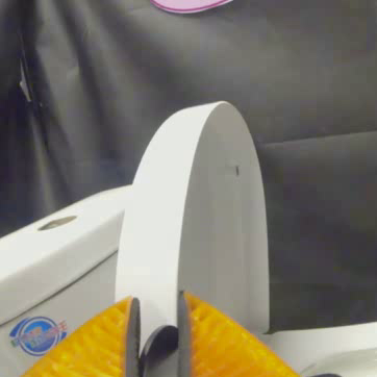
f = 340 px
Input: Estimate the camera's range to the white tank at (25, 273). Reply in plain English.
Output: The estimated depth of the white tank at (25, 273) from the camera is 24.2 centimetres.
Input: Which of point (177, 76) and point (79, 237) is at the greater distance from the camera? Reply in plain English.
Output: Of point (177, 76) and point (79, 237), the more remote from the camera is point (177, 76).
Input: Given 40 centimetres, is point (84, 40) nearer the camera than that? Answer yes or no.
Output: no
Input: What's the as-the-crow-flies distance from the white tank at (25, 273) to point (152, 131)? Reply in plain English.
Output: The straight-line distance between the white tank at (25, 273) and point (152, 131) is 57.1 centimetres.
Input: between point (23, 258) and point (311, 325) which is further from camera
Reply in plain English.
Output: Out of point (23, 258) and point (311, 325), the one further from the camera is point (311, 325).
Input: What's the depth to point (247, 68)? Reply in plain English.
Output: Point (247, 68) appears at a camera distance of 64.8 centimetres.
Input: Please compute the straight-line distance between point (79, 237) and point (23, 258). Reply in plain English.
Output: The real-world distance between point (79, 237) and point (23, 258) is approximately 5.9 centimetres.
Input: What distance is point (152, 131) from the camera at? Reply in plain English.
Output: In this image, the depth of point (152, 131) is roughly 76.3 centimetres.
